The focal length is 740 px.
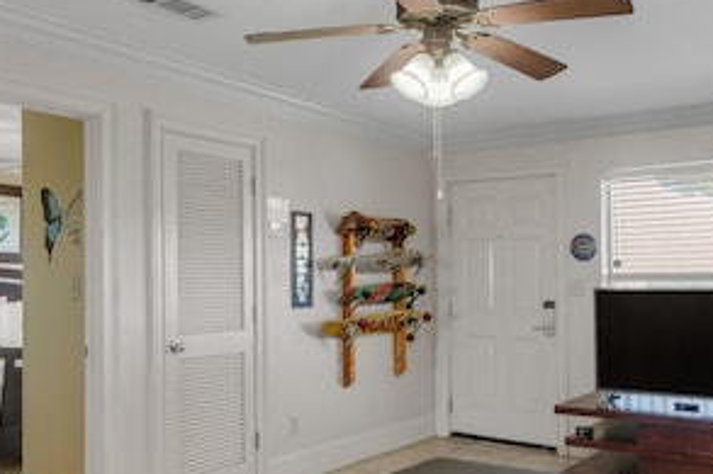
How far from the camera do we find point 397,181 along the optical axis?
577cm

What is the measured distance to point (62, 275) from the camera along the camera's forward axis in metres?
4.28

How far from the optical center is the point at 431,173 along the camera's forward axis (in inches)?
242

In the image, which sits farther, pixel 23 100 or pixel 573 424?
pixel 573 424

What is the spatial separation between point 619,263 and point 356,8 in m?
3.03

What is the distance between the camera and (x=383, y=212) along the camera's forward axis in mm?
5589

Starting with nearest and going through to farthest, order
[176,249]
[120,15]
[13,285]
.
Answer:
[120,15]
[176,249]
[13,285]

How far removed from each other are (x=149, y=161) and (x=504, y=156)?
2.86 metres

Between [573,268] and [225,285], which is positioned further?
[573,268]

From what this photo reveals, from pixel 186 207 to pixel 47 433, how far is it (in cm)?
153

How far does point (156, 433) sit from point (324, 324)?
1447 mm

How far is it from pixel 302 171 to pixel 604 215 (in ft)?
7.20

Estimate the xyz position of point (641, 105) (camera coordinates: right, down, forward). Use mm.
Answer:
(1889, -863, 4800)

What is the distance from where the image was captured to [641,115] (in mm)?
5009

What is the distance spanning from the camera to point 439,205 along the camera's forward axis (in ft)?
19.9

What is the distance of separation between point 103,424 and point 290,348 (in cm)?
139

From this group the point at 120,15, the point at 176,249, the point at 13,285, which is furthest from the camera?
the point at 13,285

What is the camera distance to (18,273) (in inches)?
302

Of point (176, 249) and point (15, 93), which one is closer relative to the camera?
point (15, 93)

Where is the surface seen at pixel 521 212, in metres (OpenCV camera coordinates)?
(1.29, -0.18, 5.63)

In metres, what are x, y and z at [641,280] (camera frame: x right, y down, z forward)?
(2.04, 0.32, 5.12)

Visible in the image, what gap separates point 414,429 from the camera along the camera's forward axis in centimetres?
578

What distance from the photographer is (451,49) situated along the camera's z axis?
2.72 meters
